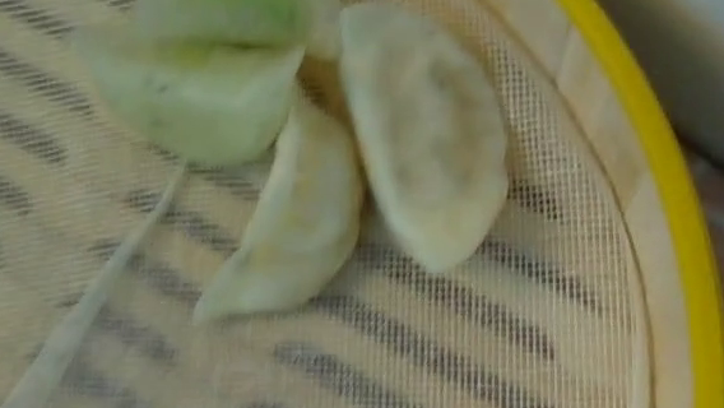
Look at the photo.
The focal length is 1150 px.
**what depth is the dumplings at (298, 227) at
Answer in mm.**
249 millimeters, roughly.

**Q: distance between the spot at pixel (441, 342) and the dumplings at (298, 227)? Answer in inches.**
My estimate is 1.6 inches.

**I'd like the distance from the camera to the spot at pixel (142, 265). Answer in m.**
0.259 meters from the camera.

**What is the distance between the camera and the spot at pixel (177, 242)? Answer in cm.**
Roughly 26.1 centimeters from the viewpoint.

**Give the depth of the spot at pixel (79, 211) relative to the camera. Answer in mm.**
Maybe 264 millimeters.

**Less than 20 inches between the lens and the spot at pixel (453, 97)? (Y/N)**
Y

